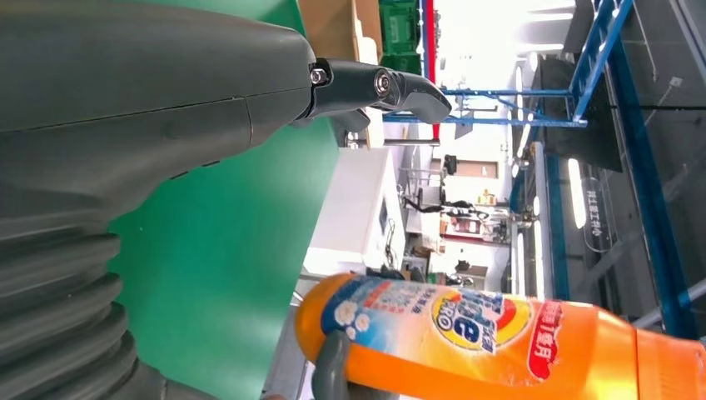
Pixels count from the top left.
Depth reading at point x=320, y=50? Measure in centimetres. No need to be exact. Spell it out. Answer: eighty-two centimetres
